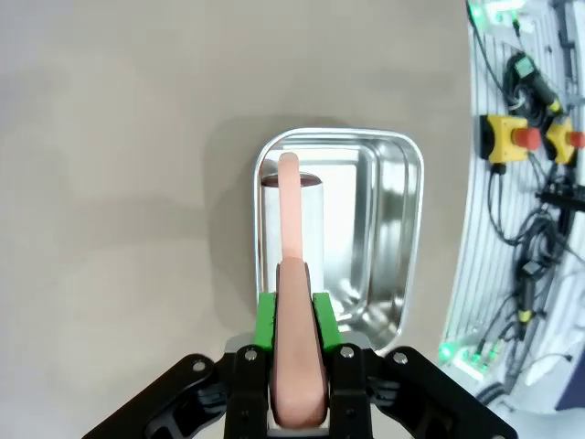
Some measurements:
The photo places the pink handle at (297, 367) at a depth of 10 cm.
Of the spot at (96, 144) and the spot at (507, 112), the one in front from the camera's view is the spot at (96, 144).
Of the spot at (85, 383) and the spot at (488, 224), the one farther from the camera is the spot at (488, 224).
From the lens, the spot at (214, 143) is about 24 cm away.
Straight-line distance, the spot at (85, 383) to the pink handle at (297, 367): 27 cm.
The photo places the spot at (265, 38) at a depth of 23 cm.
